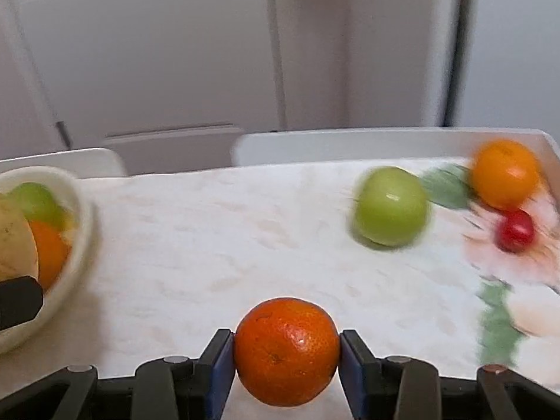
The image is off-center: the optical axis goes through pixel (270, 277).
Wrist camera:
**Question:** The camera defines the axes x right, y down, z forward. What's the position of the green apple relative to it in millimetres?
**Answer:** [70, -18, 277]

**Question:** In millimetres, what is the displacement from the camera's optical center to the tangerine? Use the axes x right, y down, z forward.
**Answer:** [1, 34, 124]

